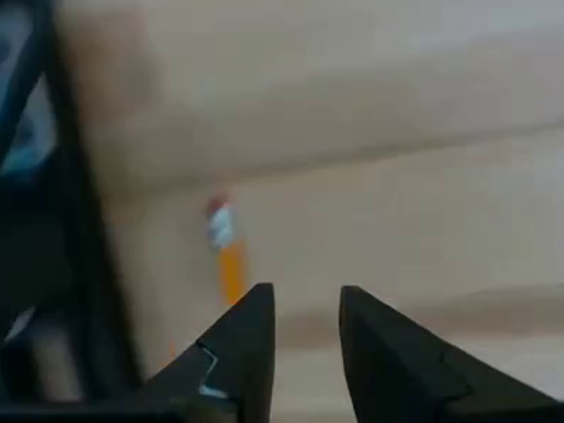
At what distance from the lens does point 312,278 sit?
17.3 centimetres

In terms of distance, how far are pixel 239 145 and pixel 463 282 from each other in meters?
0.093

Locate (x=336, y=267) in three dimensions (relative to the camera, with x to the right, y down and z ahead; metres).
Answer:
(0.020, 0.021, 0.171)

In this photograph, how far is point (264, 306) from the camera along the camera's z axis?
0.300ft

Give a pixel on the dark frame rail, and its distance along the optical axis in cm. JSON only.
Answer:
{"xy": [83, 234], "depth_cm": 17.1}

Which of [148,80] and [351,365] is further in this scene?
[148,80]

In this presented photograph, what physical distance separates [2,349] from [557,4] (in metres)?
0.237

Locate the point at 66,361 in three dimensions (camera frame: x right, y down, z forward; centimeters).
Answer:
(-9.1, 6.3, 18.9)

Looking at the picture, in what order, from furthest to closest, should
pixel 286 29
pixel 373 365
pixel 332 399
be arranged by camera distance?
pixel 332 399 → pixel 286 29 → pixel 373 365

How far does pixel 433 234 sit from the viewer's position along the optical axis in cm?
16.2

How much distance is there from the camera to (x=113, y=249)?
0.613 ft

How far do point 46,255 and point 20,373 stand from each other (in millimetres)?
70

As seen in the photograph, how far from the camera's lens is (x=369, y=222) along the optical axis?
16.6cm

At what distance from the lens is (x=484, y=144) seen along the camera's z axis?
0.505 ft

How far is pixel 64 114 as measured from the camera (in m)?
0.169

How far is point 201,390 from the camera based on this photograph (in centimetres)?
5.9

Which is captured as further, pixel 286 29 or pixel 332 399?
pixel 332 399
